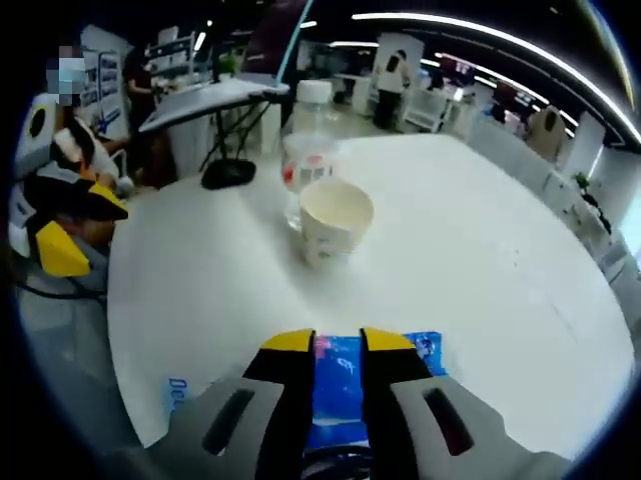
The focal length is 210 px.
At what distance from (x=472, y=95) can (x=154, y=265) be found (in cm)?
450.0

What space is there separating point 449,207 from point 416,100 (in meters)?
2.855

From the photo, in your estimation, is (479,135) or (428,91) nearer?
(479,135)

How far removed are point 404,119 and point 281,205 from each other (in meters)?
2.933

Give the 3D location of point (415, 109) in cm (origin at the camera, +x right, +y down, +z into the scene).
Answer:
(116.1, -172.8, 241.0)

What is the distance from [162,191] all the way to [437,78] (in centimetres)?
370.3

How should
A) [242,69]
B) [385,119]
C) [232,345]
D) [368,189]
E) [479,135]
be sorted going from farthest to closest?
1. [385,119]
2. [479,135]
3. [242,69]
4. [368,189]
5. [232,345]

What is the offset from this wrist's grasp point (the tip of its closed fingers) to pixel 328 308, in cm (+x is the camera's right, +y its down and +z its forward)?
(-1.4, 1.7, 7.0)

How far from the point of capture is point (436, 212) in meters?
0.334

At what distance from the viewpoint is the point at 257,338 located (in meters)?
0.167

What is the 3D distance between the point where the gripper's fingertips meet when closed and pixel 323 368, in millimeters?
44

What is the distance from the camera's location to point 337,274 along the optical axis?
22.7 cm

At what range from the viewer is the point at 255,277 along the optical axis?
211 mm

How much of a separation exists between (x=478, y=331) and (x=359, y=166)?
35.7 centimetres

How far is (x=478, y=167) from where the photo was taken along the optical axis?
568 mm

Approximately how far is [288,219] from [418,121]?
9.546 ft

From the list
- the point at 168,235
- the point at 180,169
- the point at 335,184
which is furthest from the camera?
the point at 180,169

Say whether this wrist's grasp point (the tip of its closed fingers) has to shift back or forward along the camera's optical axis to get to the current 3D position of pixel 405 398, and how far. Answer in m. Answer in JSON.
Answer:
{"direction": "back", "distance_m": 0.081}

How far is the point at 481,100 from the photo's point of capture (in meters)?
2.552

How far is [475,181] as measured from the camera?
470 mm

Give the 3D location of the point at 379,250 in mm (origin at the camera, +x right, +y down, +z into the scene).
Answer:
(59, 20, 258)

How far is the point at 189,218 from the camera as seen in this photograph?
25.9 centimetres

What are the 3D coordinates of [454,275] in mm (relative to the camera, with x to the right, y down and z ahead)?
(161, 54, 241)

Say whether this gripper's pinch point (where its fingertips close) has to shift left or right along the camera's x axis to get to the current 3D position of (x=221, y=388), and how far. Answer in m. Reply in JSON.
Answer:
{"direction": "left", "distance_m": 0.047}

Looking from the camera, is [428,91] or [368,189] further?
[428,91]

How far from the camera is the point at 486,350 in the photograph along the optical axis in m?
0.165

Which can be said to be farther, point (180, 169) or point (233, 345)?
point (180, 169)
